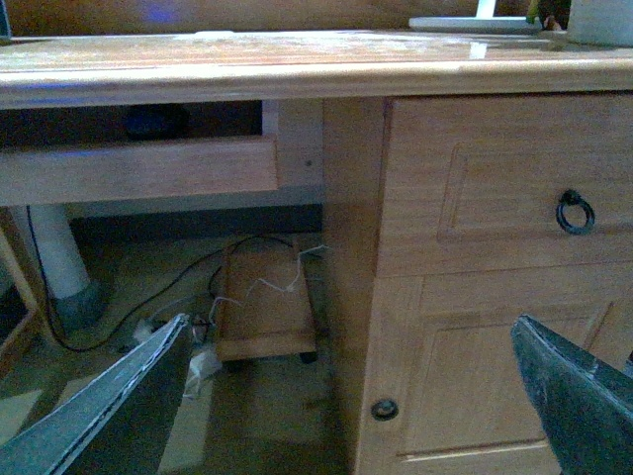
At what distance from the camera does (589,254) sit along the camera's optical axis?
444 millimetres

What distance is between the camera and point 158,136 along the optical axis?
1.123 feet

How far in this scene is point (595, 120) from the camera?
0.35 m

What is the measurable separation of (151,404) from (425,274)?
15.74 inches

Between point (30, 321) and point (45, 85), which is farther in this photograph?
point (30, 321)

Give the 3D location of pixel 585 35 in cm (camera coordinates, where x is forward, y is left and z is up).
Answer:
(41.9, -28.8, 22.3)

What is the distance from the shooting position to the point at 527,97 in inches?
13.35

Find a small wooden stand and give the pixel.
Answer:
(265, 308)

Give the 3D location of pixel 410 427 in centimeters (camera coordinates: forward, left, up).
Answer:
(60.6, -14.6, -28.6)

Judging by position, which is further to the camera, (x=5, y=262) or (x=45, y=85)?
(x=5, y=262)

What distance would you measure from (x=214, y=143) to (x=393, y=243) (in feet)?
0.68

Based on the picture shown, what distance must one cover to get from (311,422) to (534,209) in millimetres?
768

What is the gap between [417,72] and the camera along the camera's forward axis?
316 mm

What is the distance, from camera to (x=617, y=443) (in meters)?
0.07

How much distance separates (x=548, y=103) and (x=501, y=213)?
0.11 meters

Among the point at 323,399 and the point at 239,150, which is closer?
the point at 239,150

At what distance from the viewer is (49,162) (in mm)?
331

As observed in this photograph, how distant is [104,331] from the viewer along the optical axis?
4.166 ft
